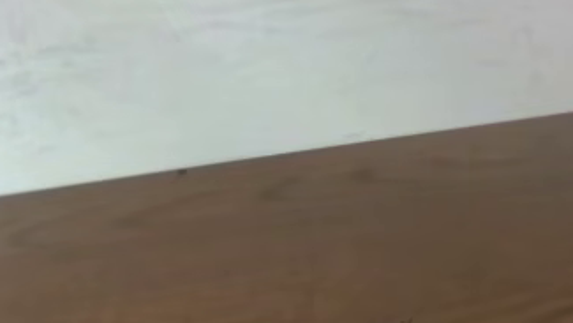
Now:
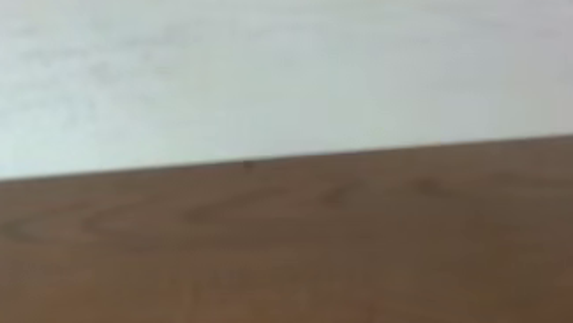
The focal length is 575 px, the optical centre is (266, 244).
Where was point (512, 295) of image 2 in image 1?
[454, 264]
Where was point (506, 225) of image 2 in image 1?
[443, 203]
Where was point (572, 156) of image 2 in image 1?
[502, 140]
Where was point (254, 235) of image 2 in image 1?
[187, 235]
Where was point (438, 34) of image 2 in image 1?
[359, 28]
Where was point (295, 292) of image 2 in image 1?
[230, 282]
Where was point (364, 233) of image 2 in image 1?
[300, 223]
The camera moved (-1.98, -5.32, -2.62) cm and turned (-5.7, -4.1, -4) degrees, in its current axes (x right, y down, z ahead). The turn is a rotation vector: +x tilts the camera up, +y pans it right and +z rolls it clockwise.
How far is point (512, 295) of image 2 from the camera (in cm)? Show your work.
Same point in image 1: (454, 264)
Lens distortion: small
Corrected for the turn = (454, 264) rotated by (5.7, 4.1, 4) degrees = (501, 221)
Shift in y = 221 - 295 = -74 px
Pixels from centre = 221 - 244 = -23 px
Depth = (focal length · move down - pixels from centre · move ahead) / shift = (575 · (-5.32) - (-23) · (-2.62)) / (-74) = (-3059 - 60.26) / (-74) = -3119.26 / (-74) = 42.2 cm
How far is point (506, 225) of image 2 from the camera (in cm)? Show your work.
Same point in image 1: (443, 203)
Lens distortion: small
Corrected for the turn = (443, 203) rotated by (5.7, 4.1, 4) degrees = (496, 158)
Shift in y = 158 - 225 = -67 px
Pixels from centre = 158 - 244 = -86 px
Depth = (focal length · move down - pixels from centre · move ahead) / shift = (575 · (-5.32) - (-86) · (-2.62)) / (-67) = (-3059 - 225.32) / (-67) = -3284.32 / (-67) = 49.0 cm
